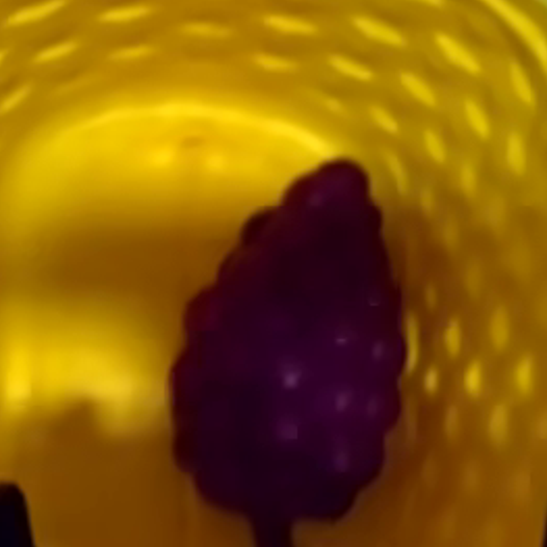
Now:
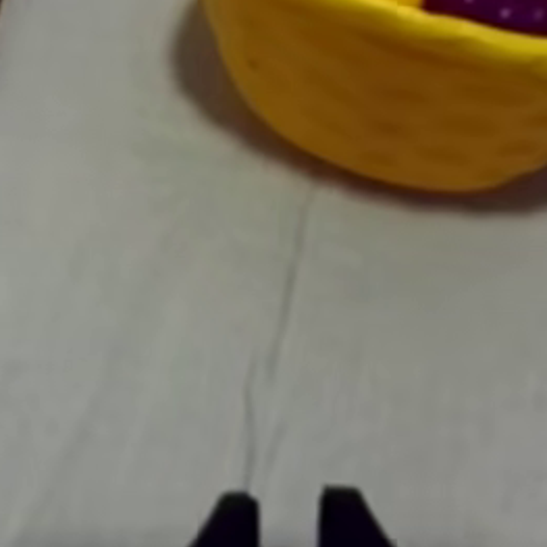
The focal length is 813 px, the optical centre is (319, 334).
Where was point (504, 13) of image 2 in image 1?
[315, 512]
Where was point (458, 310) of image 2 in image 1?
out of view
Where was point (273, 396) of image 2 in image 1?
out of view
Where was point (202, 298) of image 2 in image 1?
out of view
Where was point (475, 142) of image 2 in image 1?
out of view
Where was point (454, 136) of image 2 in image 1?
out of view
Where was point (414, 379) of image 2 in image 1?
out of view
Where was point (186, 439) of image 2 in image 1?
out of view
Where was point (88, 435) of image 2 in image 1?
out of view
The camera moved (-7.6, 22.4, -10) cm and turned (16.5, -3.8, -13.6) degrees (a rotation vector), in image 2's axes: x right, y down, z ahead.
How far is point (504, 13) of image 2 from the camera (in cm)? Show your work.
Same point in image 1: (315, 512)
Lens distortion: too large to triangulate
Depth ≈ 28.4 cm
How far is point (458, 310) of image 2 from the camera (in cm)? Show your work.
Same point in image 1: out of view, so can't triangulate
Depth ≈ 28.9 cm
